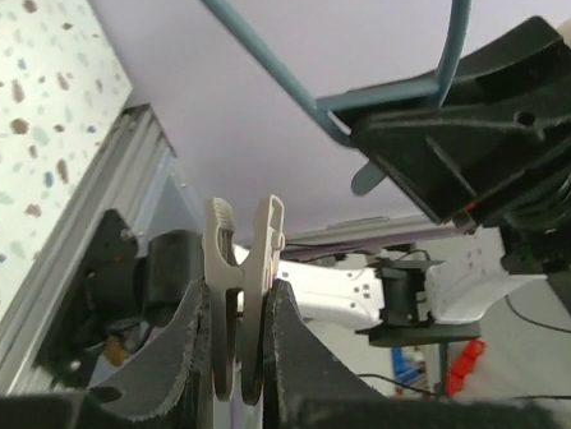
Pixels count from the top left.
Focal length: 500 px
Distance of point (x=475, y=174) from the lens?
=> Roughly 246 mm from the viewpoint.
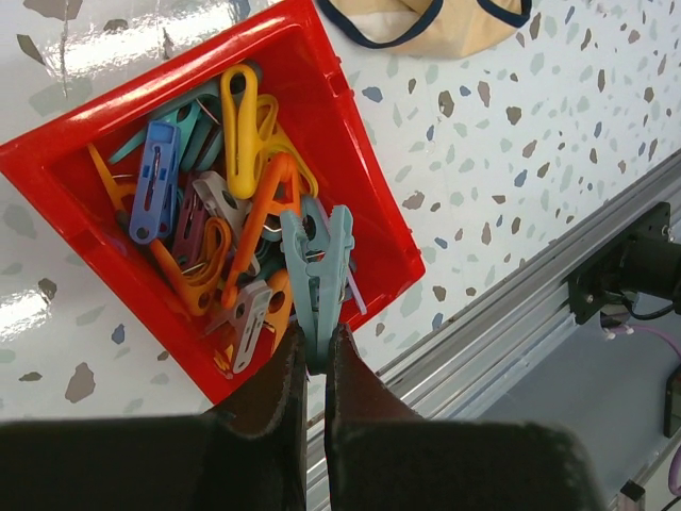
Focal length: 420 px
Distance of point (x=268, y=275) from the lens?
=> Roughly 214 mm from the viewpoint.
